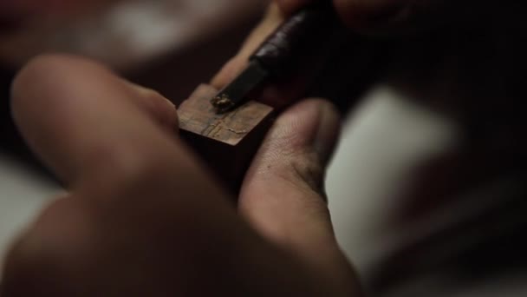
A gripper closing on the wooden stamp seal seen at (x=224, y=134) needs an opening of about 0.022 m.
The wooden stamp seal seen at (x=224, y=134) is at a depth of 0.254 m.
